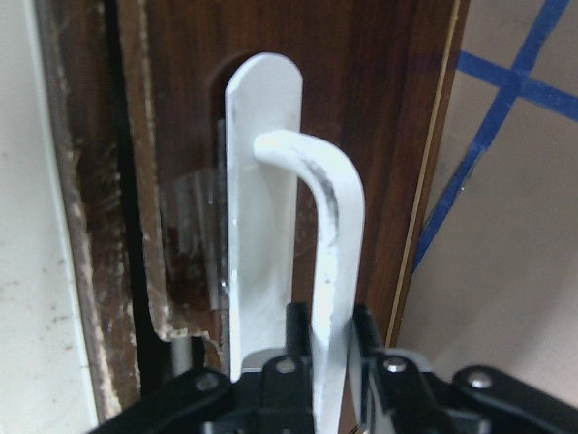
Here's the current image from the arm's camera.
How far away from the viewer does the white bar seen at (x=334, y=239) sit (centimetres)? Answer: 12.7 cm.
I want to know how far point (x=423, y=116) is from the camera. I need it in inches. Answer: 9.2 in.
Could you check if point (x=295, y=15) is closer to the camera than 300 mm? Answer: Yes.
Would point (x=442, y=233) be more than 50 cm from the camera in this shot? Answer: No.
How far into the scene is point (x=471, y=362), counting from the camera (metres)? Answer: 0.288 m.
